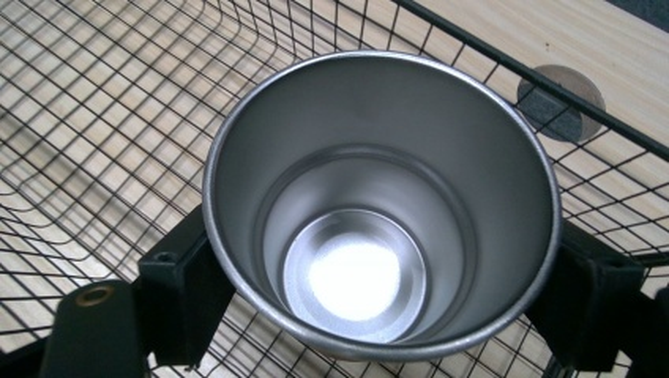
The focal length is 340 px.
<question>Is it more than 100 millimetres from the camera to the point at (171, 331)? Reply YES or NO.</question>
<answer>NO</answer>
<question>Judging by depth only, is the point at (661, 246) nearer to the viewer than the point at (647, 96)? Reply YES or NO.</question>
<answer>YES</answer>
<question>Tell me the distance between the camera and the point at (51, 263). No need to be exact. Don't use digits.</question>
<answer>One hundred fifty-seven millimetres</answer>
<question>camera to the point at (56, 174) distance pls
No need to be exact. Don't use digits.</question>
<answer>One hundred seventy millimetres</answer>
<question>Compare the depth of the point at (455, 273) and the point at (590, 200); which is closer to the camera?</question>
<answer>The point at (455, 273)</answer>
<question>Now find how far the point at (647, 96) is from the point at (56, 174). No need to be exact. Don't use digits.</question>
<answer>Three hundred twenty-two millimetres</answer>
